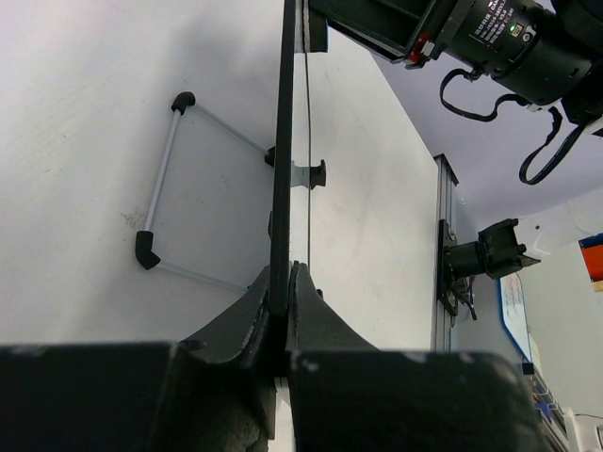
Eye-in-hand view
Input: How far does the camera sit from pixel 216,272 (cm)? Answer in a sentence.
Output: The range from the camera to pixel 216,272 is 28.9 cm.
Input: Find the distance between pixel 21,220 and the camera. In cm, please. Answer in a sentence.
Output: The distance between the lens and pixel 21,220 is 19.8 cm.
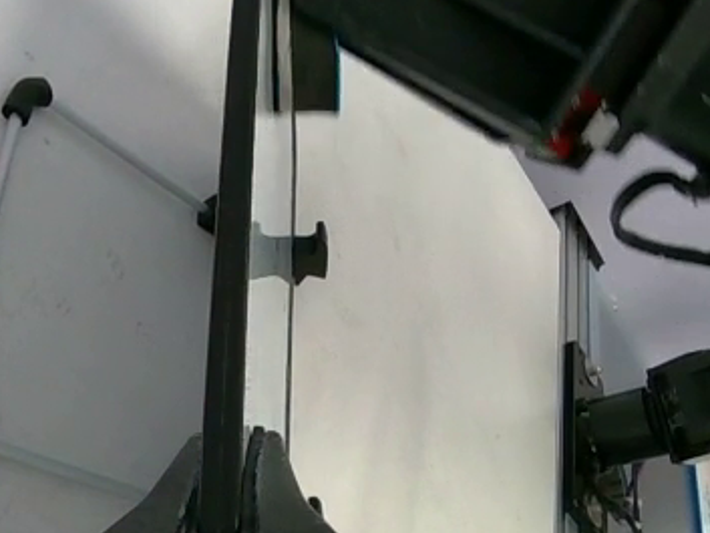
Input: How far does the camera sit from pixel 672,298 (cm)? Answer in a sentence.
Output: The range from the camera to pixel 672,298 is 99.4 cm.
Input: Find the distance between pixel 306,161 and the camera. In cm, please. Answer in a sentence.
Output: The distance between the lens and pixel 306,161 is 48.6 cm.
